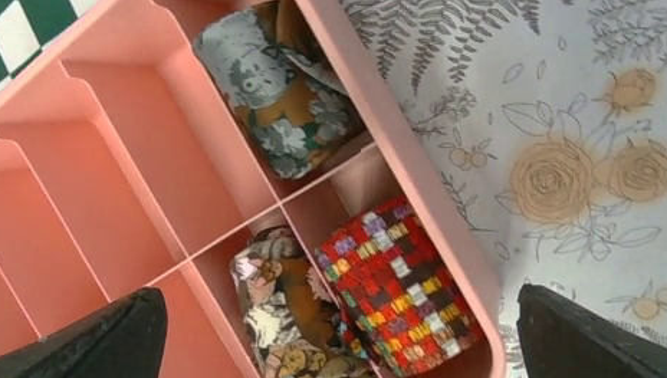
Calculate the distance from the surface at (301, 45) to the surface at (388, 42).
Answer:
About 84 mm
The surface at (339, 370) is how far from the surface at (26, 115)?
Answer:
About 215 mm
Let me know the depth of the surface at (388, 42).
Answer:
About 334 mm
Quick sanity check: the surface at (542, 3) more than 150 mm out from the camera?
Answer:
Yes
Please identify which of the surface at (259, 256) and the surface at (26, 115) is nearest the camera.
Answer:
The surface at (259, 256)
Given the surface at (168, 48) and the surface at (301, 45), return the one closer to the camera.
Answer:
The surface at (301, 45)
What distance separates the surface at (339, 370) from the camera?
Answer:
About 275 mm
